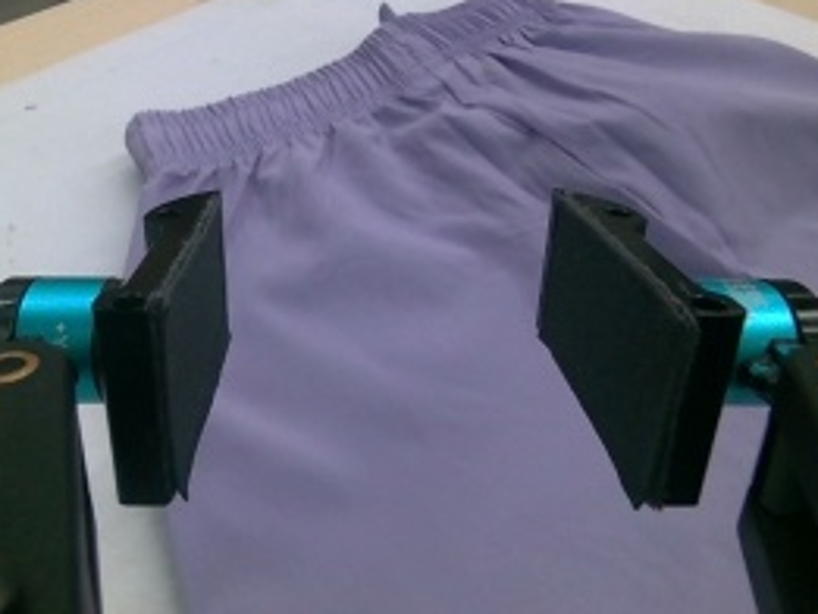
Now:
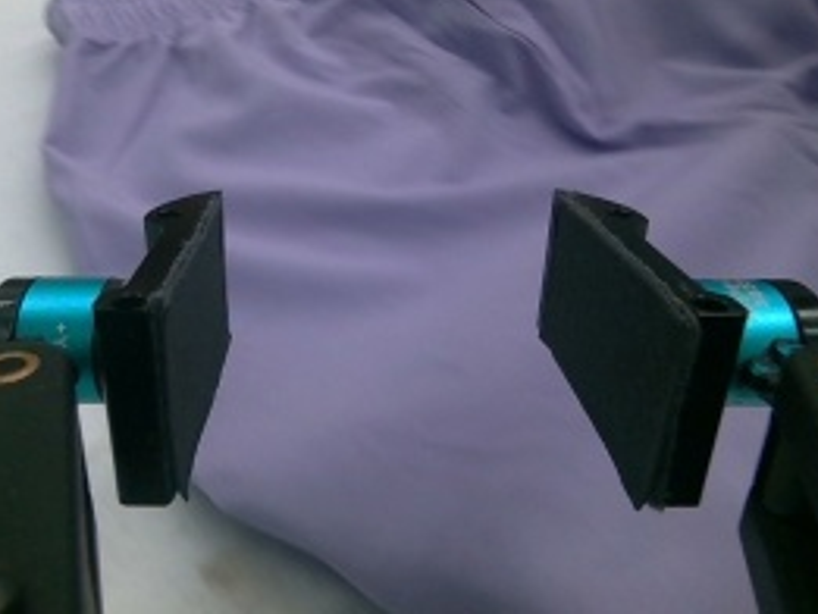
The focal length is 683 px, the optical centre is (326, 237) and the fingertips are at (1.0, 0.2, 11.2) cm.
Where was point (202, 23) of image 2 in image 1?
[282, 150]
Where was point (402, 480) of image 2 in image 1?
out of view
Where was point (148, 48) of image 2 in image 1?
[228, 177]
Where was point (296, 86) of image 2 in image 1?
[375, 225]
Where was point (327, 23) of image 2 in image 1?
[409, 152]
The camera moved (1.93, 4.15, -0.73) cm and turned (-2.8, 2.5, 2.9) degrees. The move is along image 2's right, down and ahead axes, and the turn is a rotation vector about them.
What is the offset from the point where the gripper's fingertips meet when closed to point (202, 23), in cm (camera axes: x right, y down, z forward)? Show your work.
Match in image 1: (282, 150)
Lens distortion: small
With the camera's turn undone = (282, 150) rotated by (2.8, -2.5, -2.9) degrees = (246, 119)
Parallax in y = 119 - 23 = 96 px
Pixels from centre = 119 - 237 = -118 px
Depth = (focal length * move down - pixels from centre * move ahead) / parallax = (683 * 4.15 - (-118) * (-0.73)) / 96 = (2834.45 - 86.14) / 96 = 2748.31 / 96 = 28.6 cm
Right of the camera = (x - centre x) * depth / focal length = (202 - 326) * 28.6 / 683 = -5.2 cm
Down from the camera = (y - centre y) * depth / focal length = (23 - 237) * 28.6 / 683 = -9.0 cm
Offset = (right, down, depth) - fingertips = (-5.2, -9.0, 28.6) - (1.0, 0.2, 11.2) = (-6.2, -9.2, 17.4) cm
If I closed now, would that point be between the fingertips? no
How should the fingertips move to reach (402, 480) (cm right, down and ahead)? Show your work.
Match in image 1: out of view, so can't triangulate
Estimated depth ≈ 16.9 cm
Right of the camera = (x - centre x) * depth / focal length = (402 - 326) * 16.9 / 683 = 1.9 cm
Down from the camera = (y - centre y) * depth / focal length = (480 - 237) * 16.9 / 683 = 6.0 cm
Offset = (right, down, depth) - fingertips = (1.9, 6.0, 16.9) - (1.0, 0.2, 11.2) = (0.9, 5.8, 5.7) cm
If I closed now, would that point be between the fingertips? no
